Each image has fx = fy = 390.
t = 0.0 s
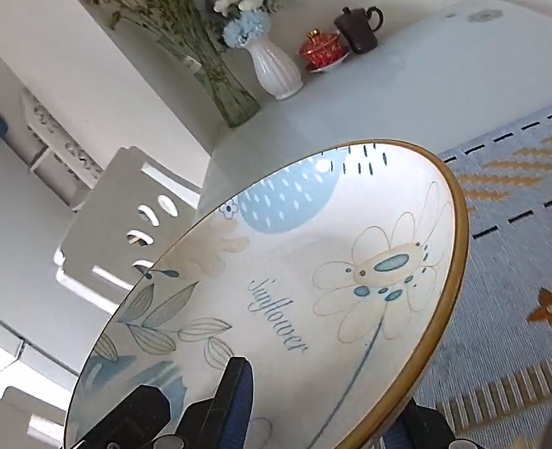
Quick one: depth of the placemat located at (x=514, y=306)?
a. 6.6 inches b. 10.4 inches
b
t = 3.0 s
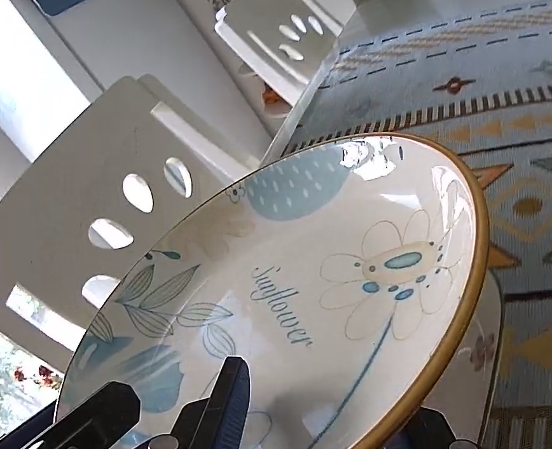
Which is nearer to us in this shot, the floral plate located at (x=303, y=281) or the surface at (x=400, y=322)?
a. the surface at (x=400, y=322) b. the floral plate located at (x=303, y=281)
a
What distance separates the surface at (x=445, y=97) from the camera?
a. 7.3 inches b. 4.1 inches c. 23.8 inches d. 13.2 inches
d
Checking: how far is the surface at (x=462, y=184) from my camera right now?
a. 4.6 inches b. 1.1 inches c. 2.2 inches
a
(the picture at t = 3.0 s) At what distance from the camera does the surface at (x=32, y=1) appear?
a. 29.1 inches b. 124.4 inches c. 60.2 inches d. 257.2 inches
a
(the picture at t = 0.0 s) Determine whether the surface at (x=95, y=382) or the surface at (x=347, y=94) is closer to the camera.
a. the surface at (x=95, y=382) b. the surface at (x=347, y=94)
a
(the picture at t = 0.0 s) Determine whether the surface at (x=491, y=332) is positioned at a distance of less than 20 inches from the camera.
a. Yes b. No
a
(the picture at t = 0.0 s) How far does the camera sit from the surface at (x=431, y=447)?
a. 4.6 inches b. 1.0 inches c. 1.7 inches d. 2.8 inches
d
